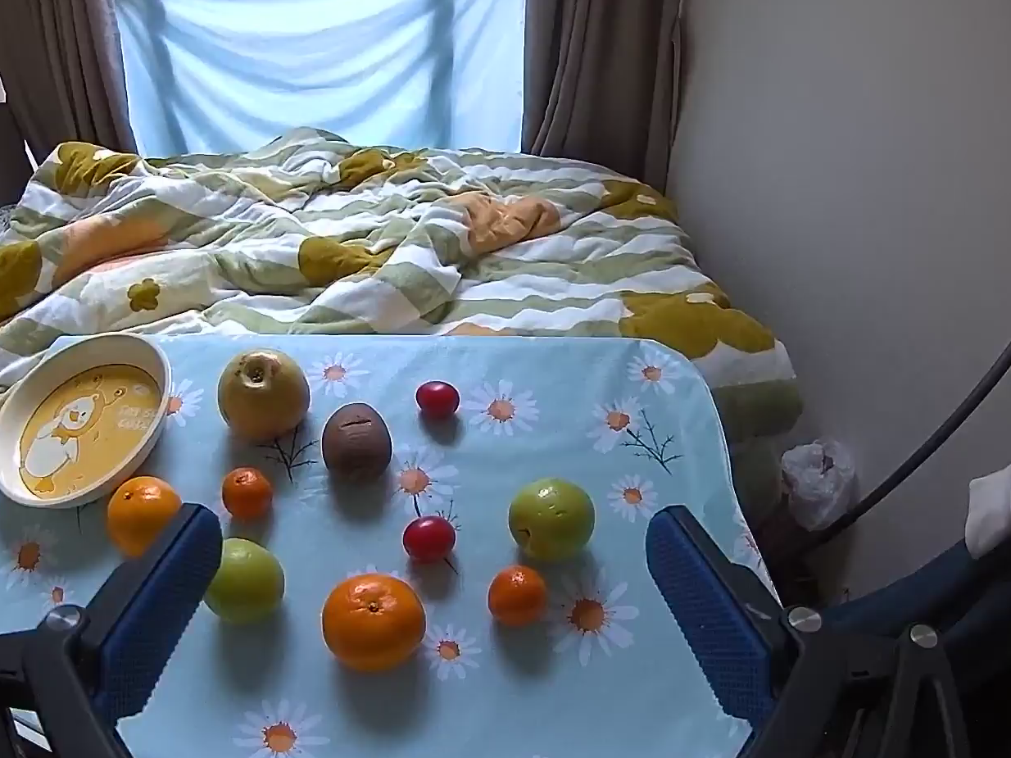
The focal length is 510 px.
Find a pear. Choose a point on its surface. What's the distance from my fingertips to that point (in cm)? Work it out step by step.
Where the fingertips would meet: pixel (435, 507), depth ≈ 12.9 cm
Pear: pixel (265, 395), depth ≈ 35.3 cm
Ahead = object depth − fingertip depth = 35.3 − 12.9 = 22.4 cm
Right of the fingertips ≈ -12.2 cm
Down from the fingertips ≈ -1.7 cm
Straight-line distance = √(ahead² + right² + down²) = √(22.4² + (-12.2)² + (-1.7)²) = 25.6 cm
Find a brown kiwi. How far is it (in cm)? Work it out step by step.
Position in the image: (357, 442)
Edge pixels: (321, 442), (392, 442)
Size in the image = 392 − 321 = 71 px
Real size ≈ 5.0 cm
Distance = focal length × real size ÷ size in the image = 510 × 5.0 ÷ 71 = 35.9 cm
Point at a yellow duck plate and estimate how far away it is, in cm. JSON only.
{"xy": [83, 419], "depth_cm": 38.2}
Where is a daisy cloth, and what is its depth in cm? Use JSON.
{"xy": [349, 735], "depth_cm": 22.7}
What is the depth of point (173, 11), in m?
1.145
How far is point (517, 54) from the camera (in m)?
1.322
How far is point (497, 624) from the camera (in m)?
0.281
